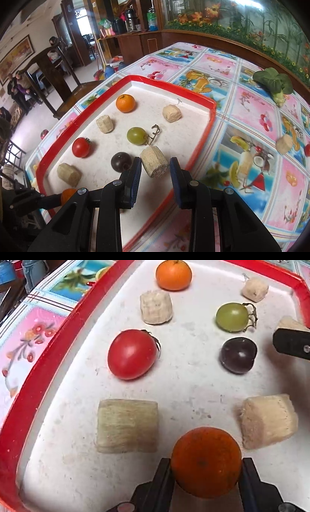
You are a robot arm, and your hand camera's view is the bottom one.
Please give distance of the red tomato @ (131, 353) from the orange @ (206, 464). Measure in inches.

About 3.1 inches

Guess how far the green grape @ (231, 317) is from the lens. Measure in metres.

About 0.172 metres

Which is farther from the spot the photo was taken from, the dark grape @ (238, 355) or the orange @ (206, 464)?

The dark grape

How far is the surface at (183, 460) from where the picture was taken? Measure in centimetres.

About 10.0 centimetres

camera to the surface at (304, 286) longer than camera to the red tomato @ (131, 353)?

Yes

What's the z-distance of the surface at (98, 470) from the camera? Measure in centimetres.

About 12.5 centimetres

